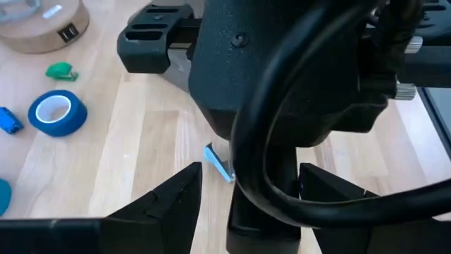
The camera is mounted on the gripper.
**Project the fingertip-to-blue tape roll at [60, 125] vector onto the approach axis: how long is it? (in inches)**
~6.8 in

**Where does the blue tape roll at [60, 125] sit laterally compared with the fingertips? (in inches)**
left by 8.8 in

